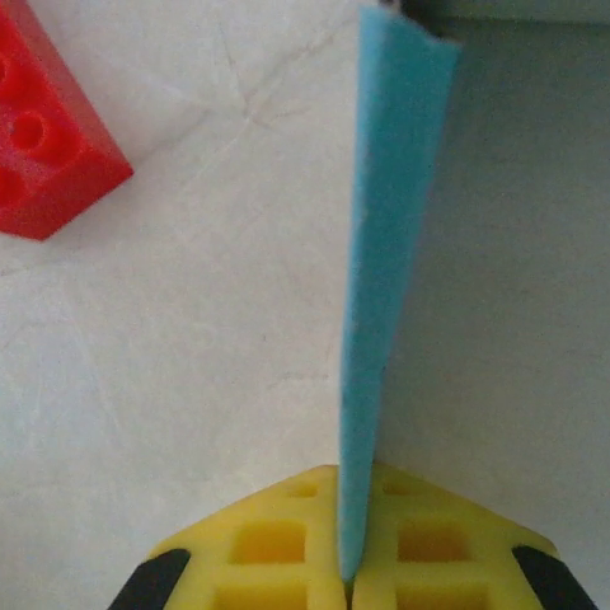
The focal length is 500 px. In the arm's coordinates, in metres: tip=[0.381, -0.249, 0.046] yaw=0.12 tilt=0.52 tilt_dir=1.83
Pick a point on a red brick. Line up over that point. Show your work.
Red brick: at (15, 122)
Where the gripper would land: (356, 461)
Gap right in the image ~ -0.071 m
Gap up in the image ~ 0.075 m
Image right, in the arm's axes = (cos(yaw), sin(yaw)) = (cos(0.12), sin(0.12)) = (0.993, 0.120)
Image up, in the arm's axes = (-sin(yaw), cos(yaw)) = (-0.120, 0.993)
Move = gap right * image right + gap up * image up = -0.071 * (0.993, 0.120) + 0.075 * (-0.120, 0.993) = (-0.080, 0.066) m
Target = tip + move = (0.381, -0.249) + (-0.080, 0.066) = (0.301, -0.183) m
Length of the move = sqrt((-0.080)**2 + 0.066**2) = 0.104 m
Lined up before moving (within 0.02 m)? 0.104 >= 0.02, so no
